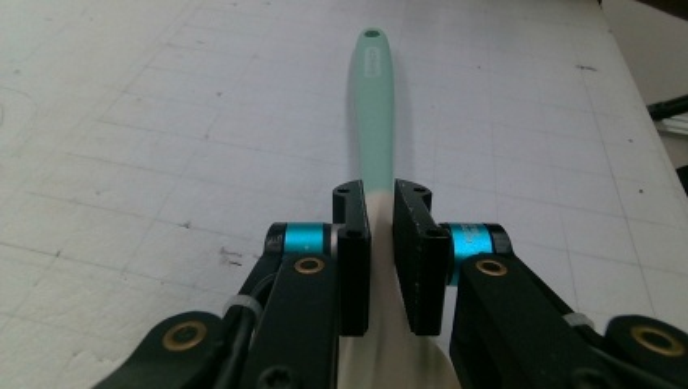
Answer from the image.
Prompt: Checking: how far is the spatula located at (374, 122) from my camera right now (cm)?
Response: 14.3 cm.

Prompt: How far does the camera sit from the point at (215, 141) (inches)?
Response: 5.7 in.

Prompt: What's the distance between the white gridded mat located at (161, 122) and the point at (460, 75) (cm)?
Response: 14.2 cm.

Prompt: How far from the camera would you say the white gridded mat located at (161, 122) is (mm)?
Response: 150 mm.

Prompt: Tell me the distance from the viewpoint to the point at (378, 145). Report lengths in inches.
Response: 5.2 in.

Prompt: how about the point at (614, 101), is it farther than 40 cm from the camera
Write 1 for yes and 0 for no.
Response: 0

